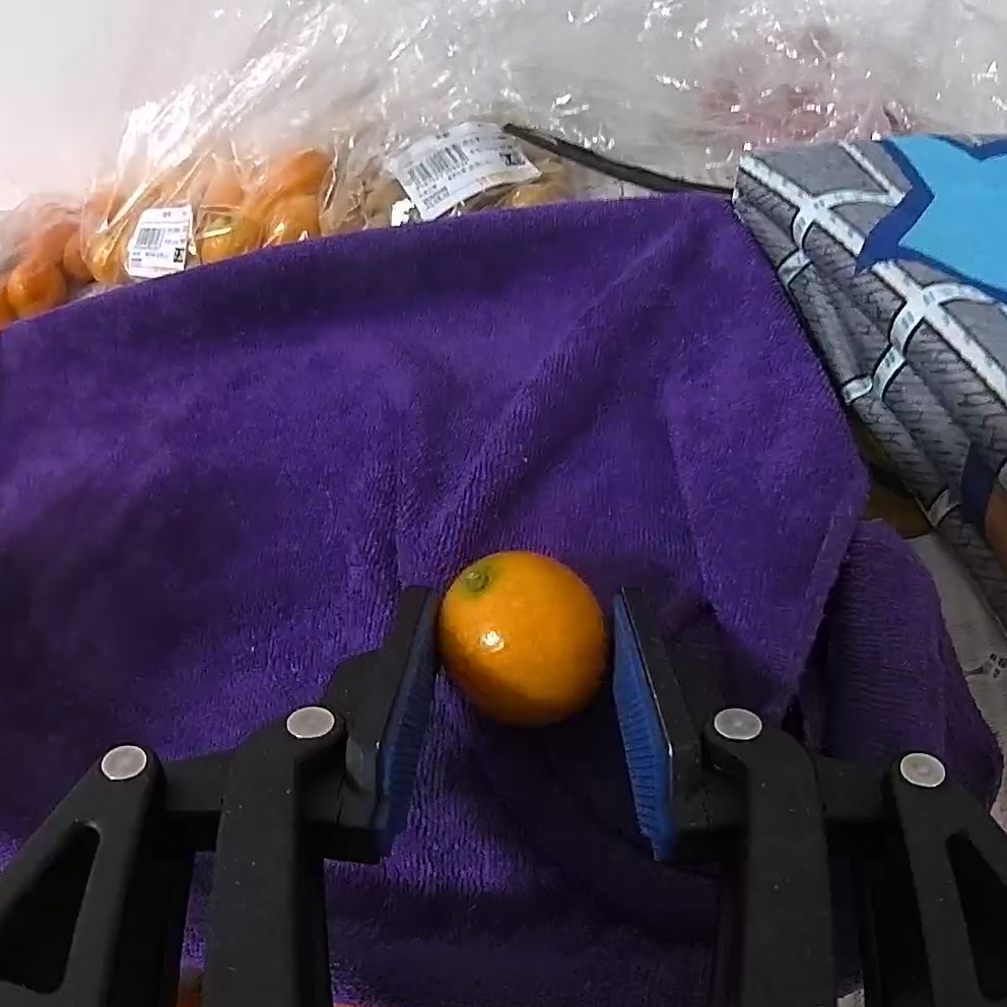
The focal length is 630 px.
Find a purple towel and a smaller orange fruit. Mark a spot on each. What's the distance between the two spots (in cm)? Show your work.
Purple towel: pixel (220, 463), depth ≈ 18.4 cm
Smaller orange fruit: pixel (520, 623), depth ≈ 10.4 cm
Difference across the image ≈ 9.9 cm
Depth difference = 18.4 - 10.4 = 8.0 cm
Total distance = sqrt(difference across the image^2 + depth difference^2) = sqrt(9.9^2 + 8.0^2) = 12.7 cm
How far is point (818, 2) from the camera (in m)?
0.225
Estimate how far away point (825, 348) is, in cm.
16.1
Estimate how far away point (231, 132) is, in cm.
27.5
